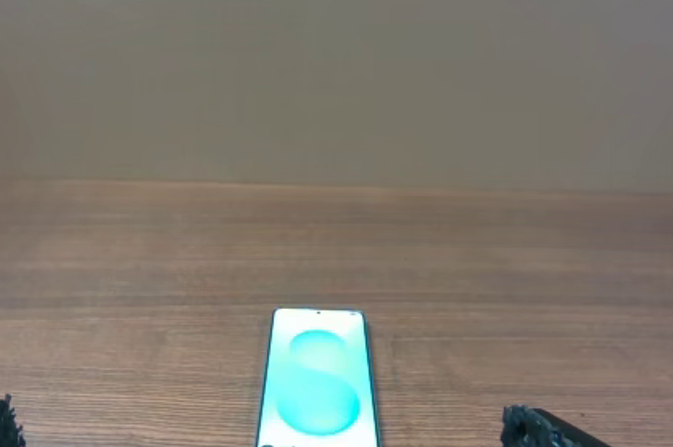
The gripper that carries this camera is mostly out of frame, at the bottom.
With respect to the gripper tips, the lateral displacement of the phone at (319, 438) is 28 millimetres to the right.
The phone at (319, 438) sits 295 millimetres from the camera.
